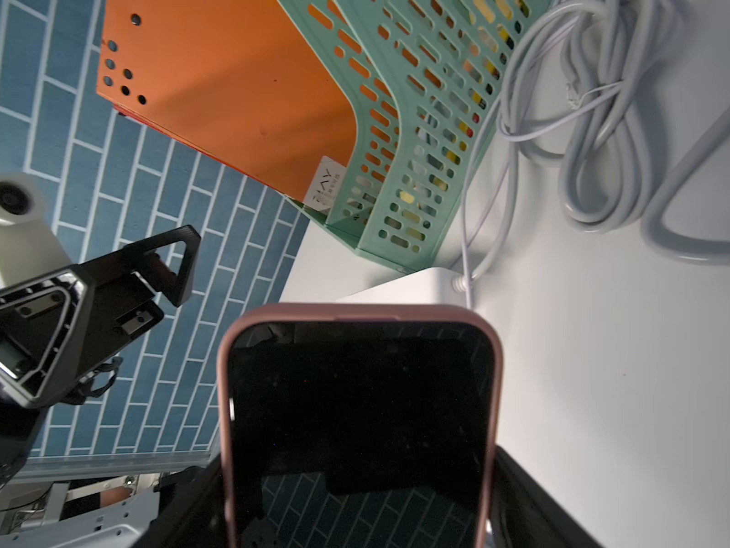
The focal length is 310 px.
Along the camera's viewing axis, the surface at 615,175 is 21 centimetres out.
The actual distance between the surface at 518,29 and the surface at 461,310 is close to 31 centimetres.
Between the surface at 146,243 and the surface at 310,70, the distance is 22 centimetres.
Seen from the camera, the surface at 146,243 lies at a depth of 23 centimetres.
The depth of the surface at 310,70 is 31 centimetres.
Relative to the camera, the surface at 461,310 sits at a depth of 8 centimetres.
